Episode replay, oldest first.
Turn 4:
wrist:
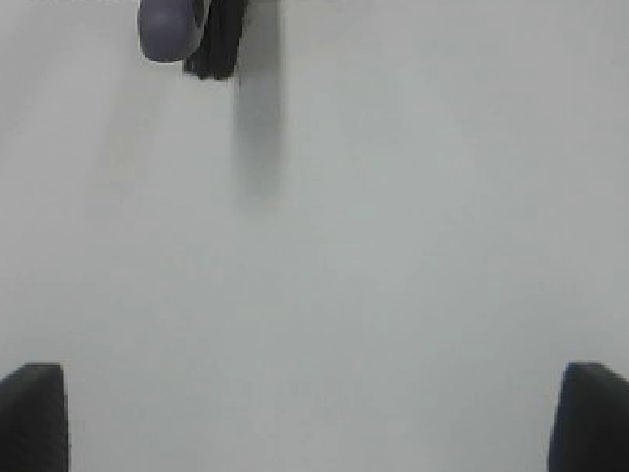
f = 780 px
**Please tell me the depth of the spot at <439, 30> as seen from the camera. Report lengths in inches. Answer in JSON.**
{"result_in": 22.1}

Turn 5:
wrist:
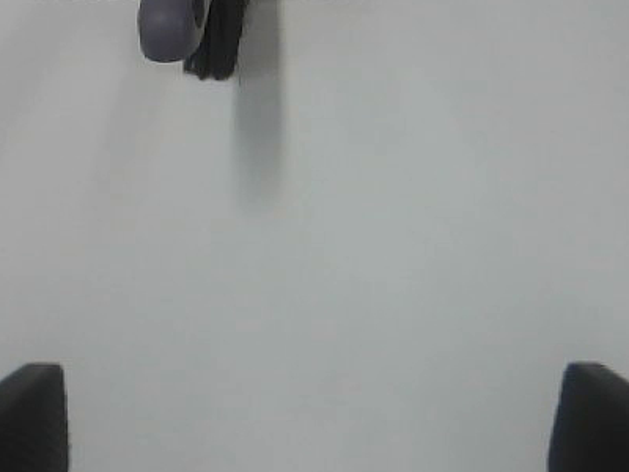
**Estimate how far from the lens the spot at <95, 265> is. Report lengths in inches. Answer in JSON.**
{"result_in": 16.5}

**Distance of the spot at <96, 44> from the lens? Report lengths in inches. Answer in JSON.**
{"result_in": 21.1}

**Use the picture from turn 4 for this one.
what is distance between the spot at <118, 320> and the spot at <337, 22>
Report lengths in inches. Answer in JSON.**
{"result_in": 11.1}

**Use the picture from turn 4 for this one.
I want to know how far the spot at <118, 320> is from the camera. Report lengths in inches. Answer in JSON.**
{"result_in": 15.6}

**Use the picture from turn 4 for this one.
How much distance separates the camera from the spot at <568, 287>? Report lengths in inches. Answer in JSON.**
{"result_in": 16.6}

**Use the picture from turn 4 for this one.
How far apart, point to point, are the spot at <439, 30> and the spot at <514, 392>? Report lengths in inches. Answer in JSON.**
{"result_in": 11.3}

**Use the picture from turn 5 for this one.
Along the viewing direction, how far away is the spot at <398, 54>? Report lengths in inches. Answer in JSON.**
{"result_in": 21.4}

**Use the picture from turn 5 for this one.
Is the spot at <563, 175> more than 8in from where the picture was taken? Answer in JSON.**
{"result": true}

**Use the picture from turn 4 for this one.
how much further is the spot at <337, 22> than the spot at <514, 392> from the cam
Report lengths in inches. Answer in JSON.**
{"result_in": 7.2}

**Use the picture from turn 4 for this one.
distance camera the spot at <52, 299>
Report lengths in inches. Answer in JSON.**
{"result_in": 15.9}

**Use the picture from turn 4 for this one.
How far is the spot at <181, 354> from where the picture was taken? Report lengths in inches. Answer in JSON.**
{"result_in": 15.2}

